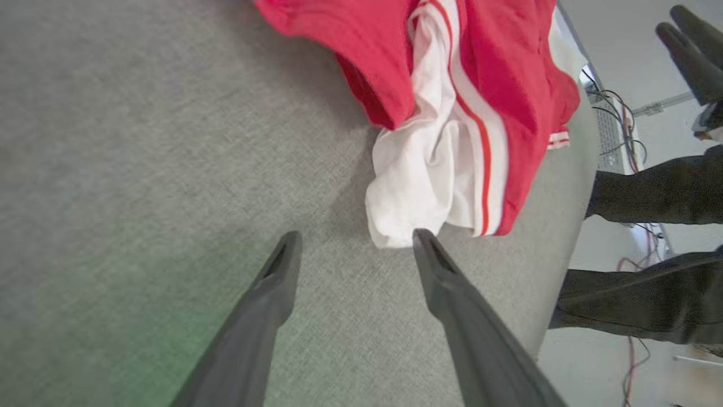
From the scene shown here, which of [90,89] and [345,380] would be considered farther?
[345,380]

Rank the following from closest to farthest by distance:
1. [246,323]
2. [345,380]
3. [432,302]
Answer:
[246,323]
[432,302]
[345,380]

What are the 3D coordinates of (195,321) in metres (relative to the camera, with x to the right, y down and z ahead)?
(-0.063, 0.048, 0.105)

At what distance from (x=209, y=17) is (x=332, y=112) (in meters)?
0.075

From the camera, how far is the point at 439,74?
6.03 inches

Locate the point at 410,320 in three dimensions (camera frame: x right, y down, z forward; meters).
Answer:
(0.029, 0.072, 0.162)

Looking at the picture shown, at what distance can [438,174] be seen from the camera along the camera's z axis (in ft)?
0.475

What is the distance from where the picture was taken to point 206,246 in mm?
113

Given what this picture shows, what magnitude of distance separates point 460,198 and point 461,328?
0.336ft

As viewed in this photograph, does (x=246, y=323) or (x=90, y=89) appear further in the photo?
(x=90, y=89)

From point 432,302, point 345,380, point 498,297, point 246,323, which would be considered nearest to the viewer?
point 246,323

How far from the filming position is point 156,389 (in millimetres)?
95

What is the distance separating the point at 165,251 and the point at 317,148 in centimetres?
8.1

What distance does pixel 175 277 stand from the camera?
10.5 centimetres

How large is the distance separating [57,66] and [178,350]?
0.384 ft

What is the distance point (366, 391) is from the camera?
0.138 metres

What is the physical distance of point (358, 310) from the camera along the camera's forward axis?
5.63 inches

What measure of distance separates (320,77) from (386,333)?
0.145 m

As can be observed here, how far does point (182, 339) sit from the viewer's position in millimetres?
102

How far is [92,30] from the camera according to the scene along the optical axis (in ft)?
0.359

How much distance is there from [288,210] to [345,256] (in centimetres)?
3.8

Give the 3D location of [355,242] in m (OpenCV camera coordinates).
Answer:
(-0.003, 0.025, 0.149)

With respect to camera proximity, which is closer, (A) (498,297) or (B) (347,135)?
(B) (347,135)
